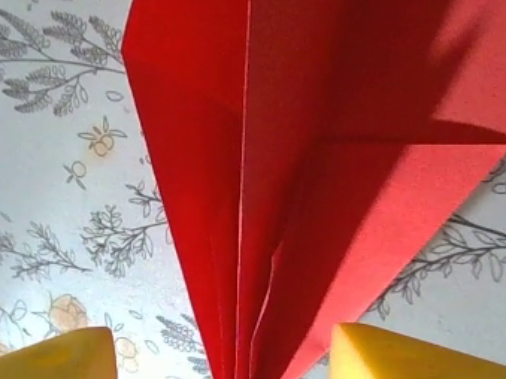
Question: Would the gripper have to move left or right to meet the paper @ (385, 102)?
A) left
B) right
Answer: B)

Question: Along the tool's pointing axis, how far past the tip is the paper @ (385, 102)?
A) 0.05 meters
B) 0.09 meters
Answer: A)

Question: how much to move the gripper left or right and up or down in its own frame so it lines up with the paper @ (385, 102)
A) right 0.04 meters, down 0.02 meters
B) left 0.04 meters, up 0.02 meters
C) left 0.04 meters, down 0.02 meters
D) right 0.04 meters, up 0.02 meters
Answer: D)

